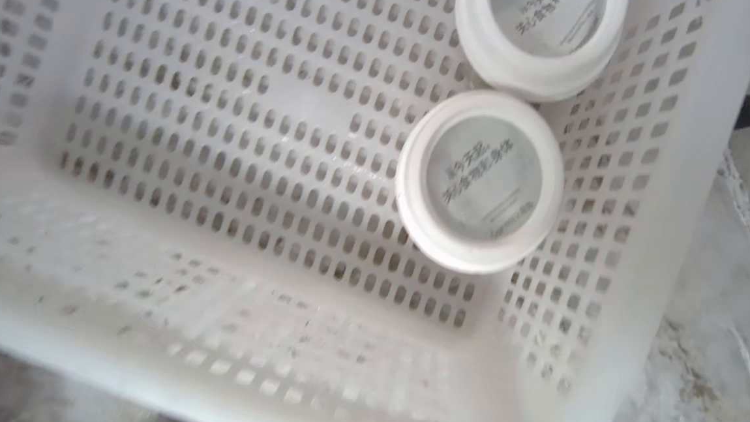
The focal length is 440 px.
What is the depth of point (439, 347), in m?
0.254
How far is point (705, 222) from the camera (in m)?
0.268
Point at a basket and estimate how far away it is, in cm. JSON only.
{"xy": [127, 72], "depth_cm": 25.3}
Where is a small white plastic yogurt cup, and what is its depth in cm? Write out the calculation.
Location: (479, 172)
Edge pixels: (395, 182), (563, 182)
Span in the image = 563 - 395 = 168 px
True span ~ 6.8 cm
Depth = focal length * true span / span in the image = 440 * 6.8 / 168 = 17.8 cm
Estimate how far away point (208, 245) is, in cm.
25.5
